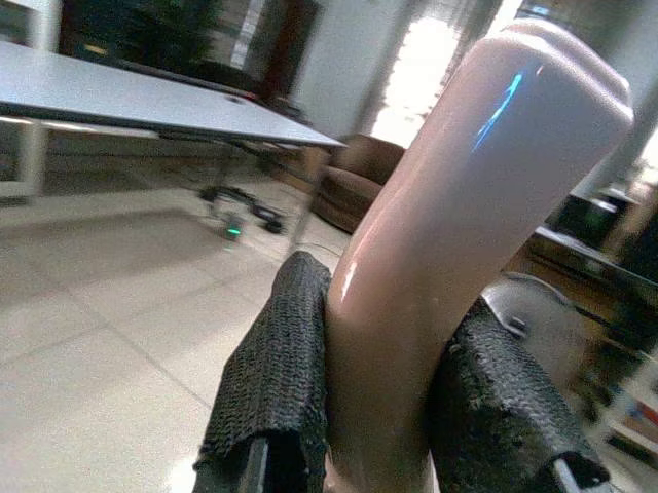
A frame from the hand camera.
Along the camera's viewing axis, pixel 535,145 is 6.2 centimeters out.
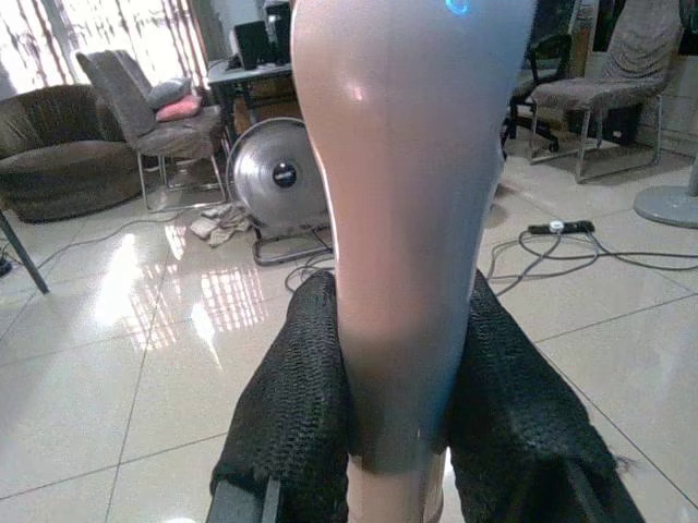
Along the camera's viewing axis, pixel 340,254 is 6.1 centimeters out.
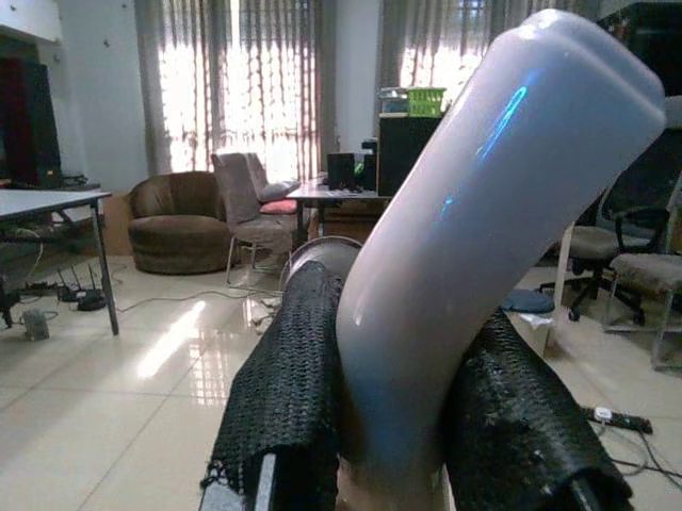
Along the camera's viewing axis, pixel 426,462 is 7.3 centimeters out.
